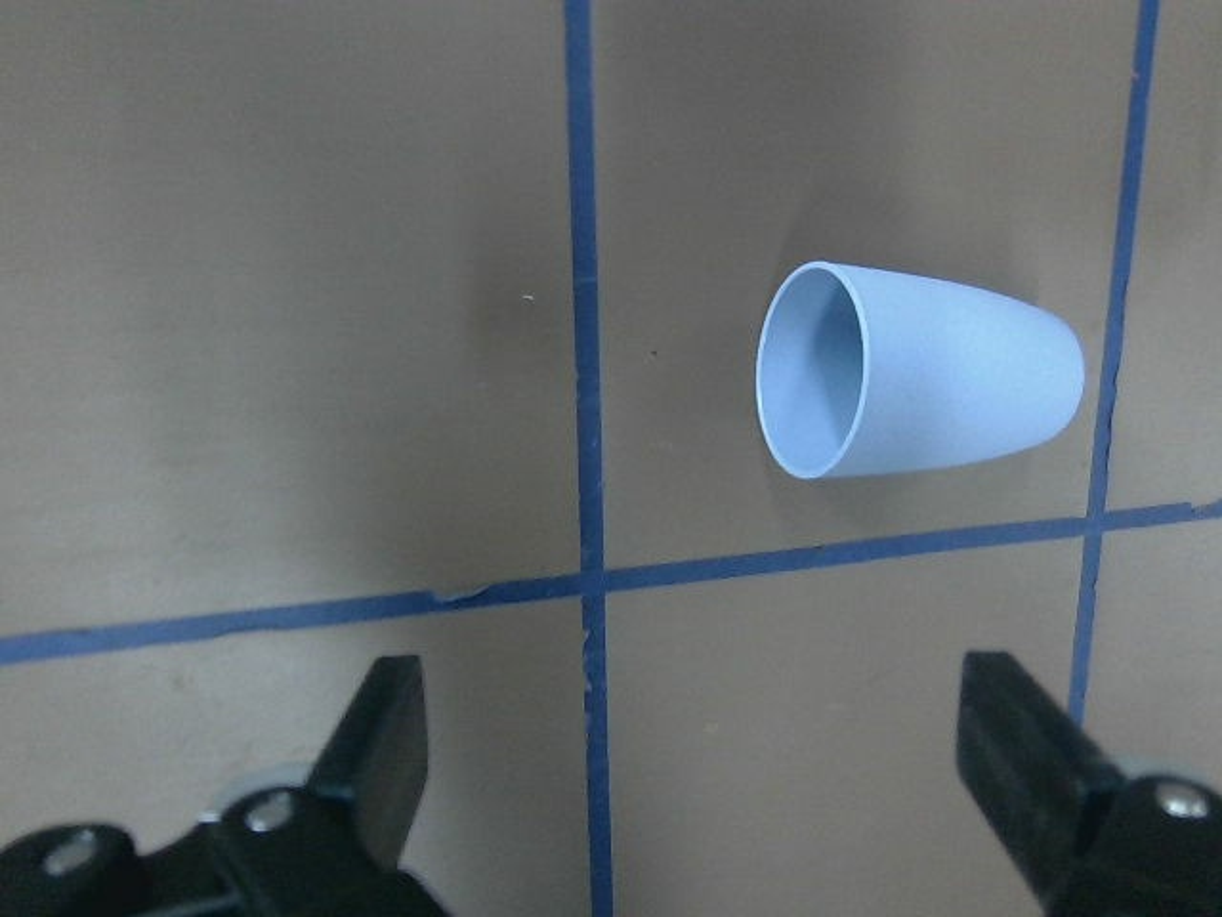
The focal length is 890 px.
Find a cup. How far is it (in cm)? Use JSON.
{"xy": [888, 371], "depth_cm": 29.8}
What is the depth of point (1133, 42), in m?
0.370
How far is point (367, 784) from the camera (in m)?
0.114
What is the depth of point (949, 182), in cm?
36.5
